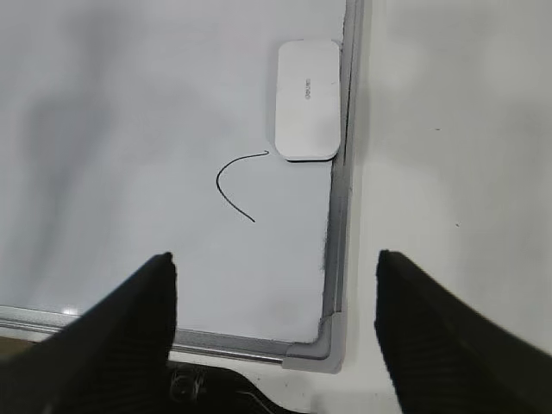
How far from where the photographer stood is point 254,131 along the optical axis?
0.43 m

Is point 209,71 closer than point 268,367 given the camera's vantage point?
No

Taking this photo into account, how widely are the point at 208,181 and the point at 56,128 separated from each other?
18.2 cm

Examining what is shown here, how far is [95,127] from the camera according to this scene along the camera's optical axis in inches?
17.79

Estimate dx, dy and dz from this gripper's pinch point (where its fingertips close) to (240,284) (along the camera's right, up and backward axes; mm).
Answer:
(-33, -59, -262)

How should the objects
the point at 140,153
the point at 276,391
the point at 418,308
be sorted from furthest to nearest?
the point at 140,153 → the point at 276,391 → the point at 418,308

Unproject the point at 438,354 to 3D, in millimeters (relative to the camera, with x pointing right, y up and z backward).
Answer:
(30, -31, -80)

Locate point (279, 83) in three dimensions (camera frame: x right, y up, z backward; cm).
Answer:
(0.2, 10.5, -41.1)

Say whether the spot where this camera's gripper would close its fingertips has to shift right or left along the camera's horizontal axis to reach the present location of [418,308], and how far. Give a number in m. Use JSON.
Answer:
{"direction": "right", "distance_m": 0.031}

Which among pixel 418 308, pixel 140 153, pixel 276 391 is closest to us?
pixel 418 308

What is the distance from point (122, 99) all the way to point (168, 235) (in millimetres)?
164

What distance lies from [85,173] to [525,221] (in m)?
0.42

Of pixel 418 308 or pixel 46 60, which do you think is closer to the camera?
pixel 418 308

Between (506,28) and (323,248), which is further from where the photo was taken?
(506,28)

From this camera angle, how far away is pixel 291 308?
1.215 feet

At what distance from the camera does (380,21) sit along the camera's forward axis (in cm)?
46.9

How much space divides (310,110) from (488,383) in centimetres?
34.8

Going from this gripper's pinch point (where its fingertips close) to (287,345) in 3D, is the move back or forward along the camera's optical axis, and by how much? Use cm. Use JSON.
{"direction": "forward", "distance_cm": 24.0}

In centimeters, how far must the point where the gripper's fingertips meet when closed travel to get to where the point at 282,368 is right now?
26.1

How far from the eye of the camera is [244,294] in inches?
14.93

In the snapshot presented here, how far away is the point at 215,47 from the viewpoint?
1.536 ft

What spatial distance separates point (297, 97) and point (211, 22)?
157mm

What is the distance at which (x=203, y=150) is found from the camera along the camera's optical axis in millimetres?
430

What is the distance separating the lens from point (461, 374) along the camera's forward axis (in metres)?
0.07

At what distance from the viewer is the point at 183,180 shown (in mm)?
421

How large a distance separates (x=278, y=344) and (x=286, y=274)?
5.9 centimetres

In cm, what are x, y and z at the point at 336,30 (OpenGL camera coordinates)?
(6.3, 17.2, -45.6)
